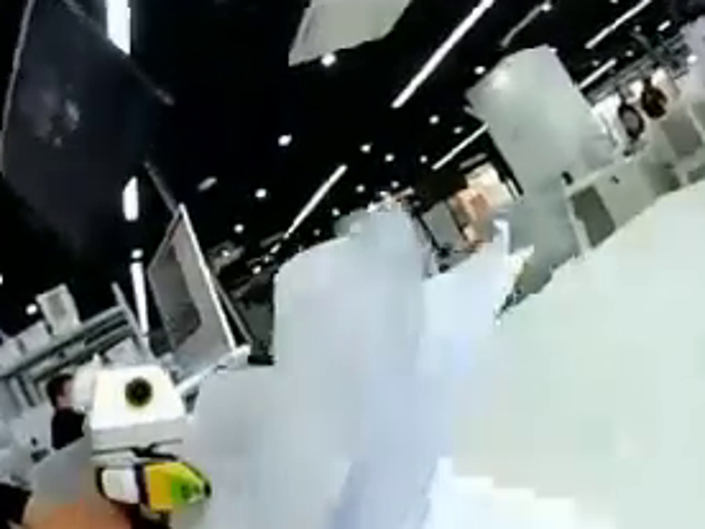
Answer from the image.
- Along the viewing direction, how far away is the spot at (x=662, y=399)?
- 27.8 centimeters.
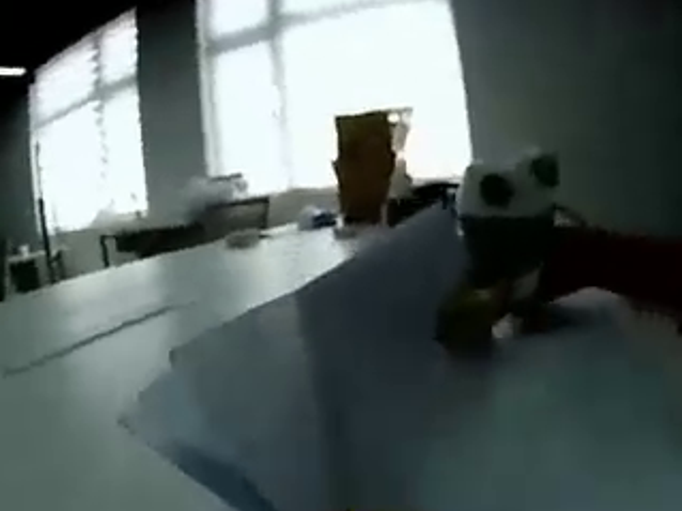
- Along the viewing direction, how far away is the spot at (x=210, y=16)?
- 289.4 centimeters.
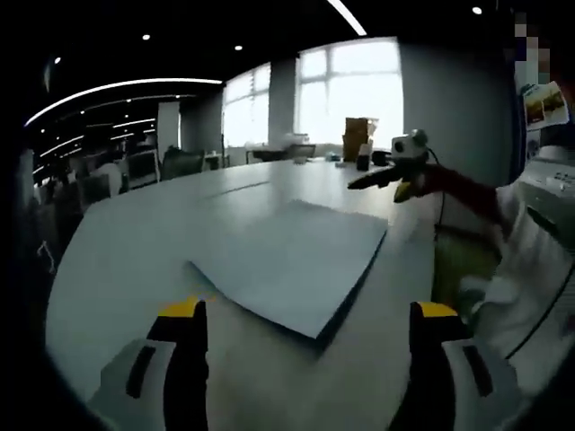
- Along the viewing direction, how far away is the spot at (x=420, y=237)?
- 29.9 centimeters.
